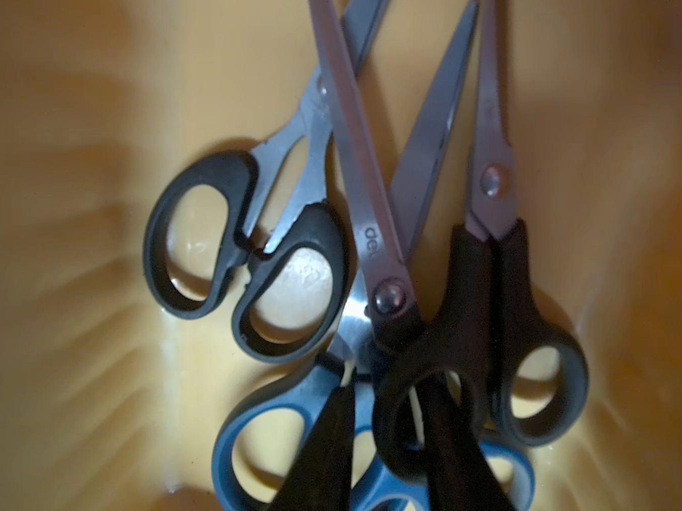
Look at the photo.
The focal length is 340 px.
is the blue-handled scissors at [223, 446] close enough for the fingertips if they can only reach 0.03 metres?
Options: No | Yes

No

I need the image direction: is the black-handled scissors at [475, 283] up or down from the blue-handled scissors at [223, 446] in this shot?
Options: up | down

up

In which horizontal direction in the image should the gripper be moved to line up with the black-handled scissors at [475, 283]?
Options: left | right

right

